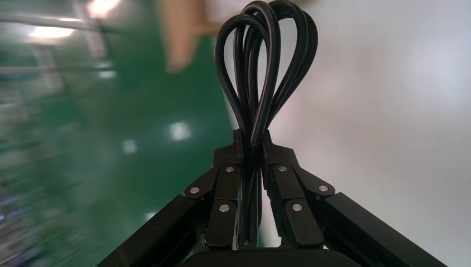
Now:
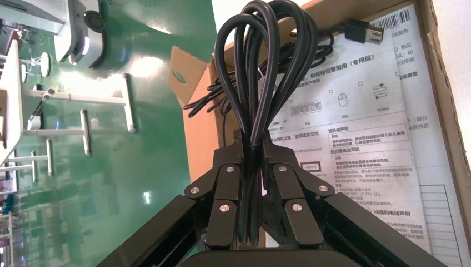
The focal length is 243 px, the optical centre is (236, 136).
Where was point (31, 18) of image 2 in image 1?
out of view
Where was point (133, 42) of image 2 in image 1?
out of view
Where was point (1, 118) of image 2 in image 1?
out of view
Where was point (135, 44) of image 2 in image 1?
out of view
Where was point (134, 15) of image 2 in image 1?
out of view
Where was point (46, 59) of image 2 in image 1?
out of view
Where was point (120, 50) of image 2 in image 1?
out of view
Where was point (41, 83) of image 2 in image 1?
out of view
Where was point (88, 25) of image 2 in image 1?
out of view
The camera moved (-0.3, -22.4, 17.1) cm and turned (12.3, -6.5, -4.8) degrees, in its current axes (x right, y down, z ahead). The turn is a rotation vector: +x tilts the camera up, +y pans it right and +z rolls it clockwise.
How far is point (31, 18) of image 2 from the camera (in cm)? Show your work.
In image 1: out of view, so can't triangulate
Depth by eye ≈ 193.5 cm
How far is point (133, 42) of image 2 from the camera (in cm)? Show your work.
In image 1: out of view, so can't triangulate
Depth by eye ≈ 184.0 cm
